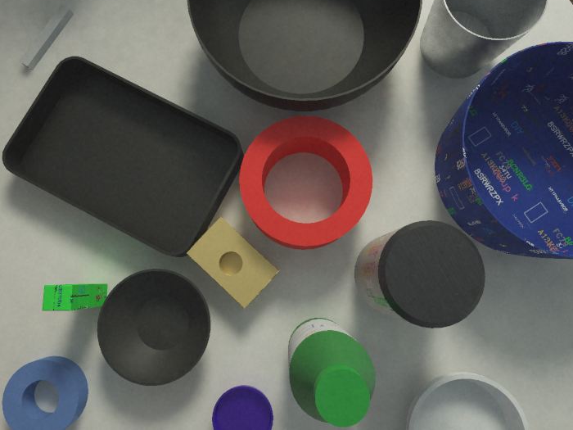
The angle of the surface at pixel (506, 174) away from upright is 90 deg.
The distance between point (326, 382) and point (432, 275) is 10.9cm.
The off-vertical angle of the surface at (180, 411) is 90 deg.
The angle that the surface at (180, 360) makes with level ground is 47 deg.
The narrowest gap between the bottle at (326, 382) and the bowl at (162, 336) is 6.8cm.
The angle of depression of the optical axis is 82 deg.
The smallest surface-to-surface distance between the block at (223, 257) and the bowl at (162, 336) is 1.5cm.
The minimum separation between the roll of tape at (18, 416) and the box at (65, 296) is 4.8cm.
